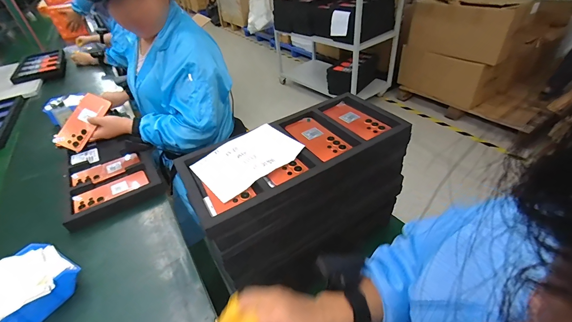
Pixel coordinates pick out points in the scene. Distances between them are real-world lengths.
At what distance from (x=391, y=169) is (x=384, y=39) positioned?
2.135m

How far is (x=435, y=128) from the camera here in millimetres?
2249

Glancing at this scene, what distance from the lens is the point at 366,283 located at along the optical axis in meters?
0.389

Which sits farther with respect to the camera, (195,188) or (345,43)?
(345,43)

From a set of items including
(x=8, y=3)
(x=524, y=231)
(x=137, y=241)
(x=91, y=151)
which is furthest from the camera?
(x=8, y=3)

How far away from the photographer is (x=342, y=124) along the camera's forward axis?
0.657 meters

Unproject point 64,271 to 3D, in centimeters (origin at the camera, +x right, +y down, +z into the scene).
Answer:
(-39.2, 19.7, 49.3)

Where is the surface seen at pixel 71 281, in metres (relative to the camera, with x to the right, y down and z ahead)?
(-0.384, 0.215, 0.498)

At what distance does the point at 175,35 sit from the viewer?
748mm

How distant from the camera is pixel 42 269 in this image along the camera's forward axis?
0.484 meters

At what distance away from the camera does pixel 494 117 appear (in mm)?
2089

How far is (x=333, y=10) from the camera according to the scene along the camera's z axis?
2.058 m

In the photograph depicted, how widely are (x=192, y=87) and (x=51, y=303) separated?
21.46 inches

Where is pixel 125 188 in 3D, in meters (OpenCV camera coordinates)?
(-0.410, 0.071, 0.711)

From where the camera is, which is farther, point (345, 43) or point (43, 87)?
point (345, 43)

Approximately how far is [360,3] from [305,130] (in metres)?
1.585

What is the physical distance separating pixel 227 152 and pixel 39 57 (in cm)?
184.9

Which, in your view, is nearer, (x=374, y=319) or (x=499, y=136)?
(x=374, y=319)

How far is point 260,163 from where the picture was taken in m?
0.562

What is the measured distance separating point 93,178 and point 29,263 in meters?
0.309

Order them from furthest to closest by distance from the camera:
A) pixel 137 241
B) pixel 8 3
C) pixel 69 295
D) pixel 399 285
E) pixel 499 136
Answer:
1. pixel 499 136
2. pixel 8 3
3. pixel 137 241
4. pixel 69 295
5. pixel 399 285

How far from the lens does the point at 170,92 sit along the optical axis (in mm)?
780

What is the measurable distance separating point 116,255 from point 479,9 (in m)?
2.440
